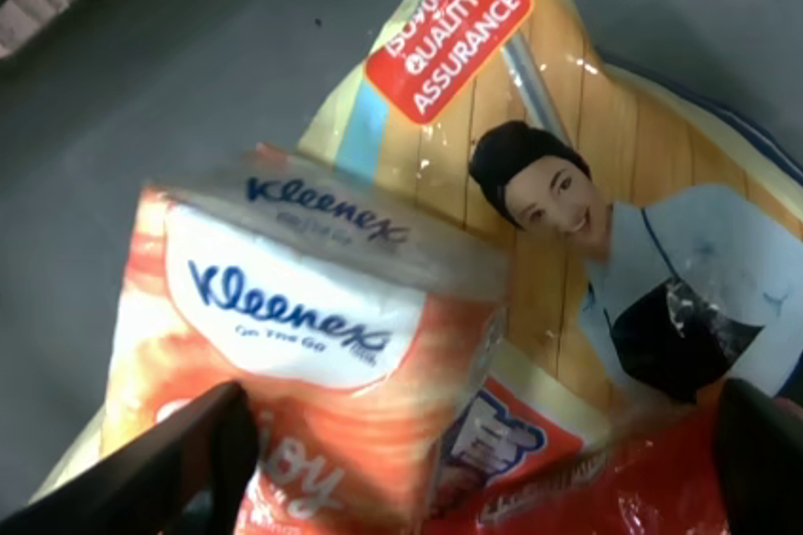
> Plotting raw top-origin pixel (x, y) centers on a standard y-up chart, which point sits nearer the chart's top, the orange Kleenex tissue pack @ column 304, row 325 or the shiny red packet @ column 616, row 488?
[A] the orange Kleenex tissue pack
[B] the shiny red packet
B
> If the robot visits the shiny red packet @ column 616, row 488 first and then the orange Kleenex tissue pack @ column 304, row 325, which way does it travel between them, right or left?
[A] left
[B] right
A
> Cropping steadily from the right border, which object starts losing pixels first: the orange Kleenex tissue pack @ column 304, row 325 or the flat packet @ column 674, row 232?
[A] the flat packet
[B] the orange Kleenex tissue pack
A
